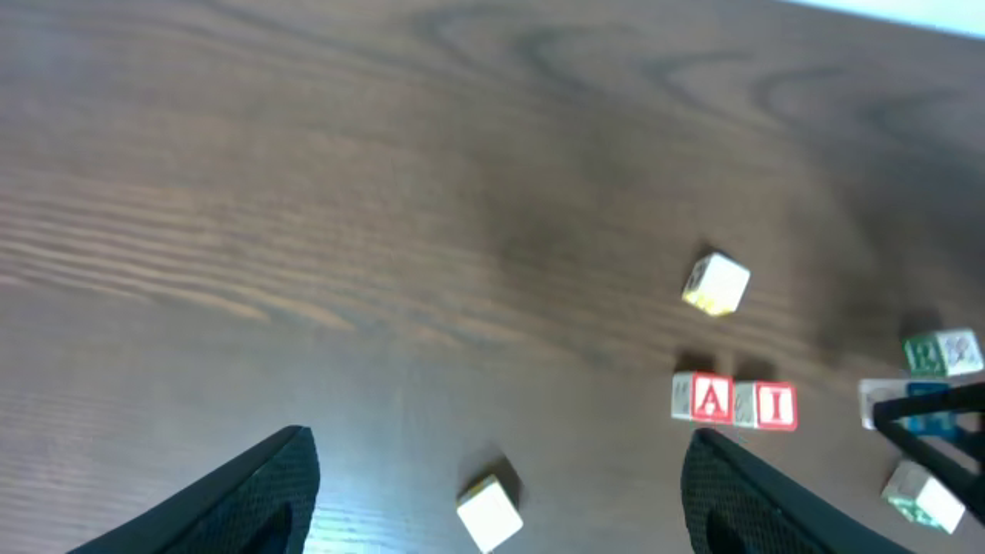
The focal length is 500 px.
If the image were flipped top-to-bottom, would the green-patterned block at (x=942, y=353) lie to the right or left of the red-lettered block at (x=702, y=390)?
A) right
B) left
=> A) right
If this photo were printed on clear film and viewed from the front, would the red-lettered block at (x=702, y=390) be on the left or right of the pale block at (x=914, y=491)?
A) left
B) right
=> A) left
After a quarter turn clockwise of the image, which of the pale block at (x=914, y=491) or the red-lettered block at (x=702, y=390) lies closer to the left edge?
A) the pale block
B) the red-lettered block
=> A) the pale block
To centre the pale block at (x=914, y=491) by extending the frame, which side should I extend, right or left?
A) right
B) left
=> A) right
